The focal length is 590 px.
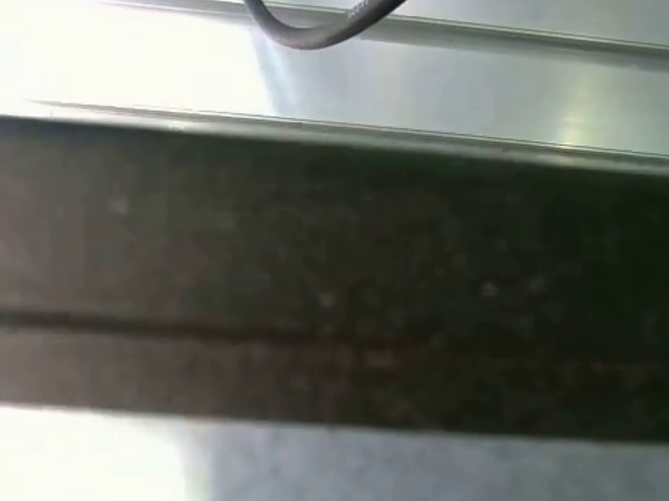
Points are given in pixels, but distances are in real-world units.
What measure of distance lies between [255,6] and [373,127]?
0.05 m

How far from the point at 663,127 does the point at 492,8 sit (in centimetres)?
7.1

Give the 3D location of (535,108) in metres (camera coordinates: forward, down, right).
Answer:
(0.195, -0.047, 0.067)

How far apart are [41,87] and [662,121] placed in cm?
20.5

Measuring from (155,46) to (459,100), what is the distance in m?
0.10

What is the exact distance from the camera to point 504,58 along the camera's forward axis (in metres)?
0.20

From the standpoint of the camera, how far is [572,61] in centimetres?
19.6

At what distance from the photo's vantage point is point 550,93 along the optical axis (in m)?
0.20

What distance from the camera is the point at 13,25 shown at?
19.6cm

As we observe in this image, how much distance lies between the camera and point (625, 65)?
195 mm

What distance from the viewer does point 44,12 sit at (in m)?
0.20

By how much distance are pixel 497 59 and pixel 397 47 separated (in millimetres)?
33

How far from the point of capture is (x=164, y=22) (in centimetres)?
19.7

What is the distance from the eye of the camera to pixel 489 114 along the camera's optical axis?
0.20 meters

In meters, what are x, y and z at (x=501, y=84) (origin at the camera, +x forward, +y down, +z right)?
(0.196, -0.055, 0.056)

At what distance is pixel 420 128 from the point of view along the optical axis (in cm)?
19.6

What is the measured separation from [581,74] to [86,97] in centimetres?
16.2

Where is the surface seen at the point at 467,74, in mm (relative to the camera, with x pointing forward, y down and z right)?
(196, -58, 44)
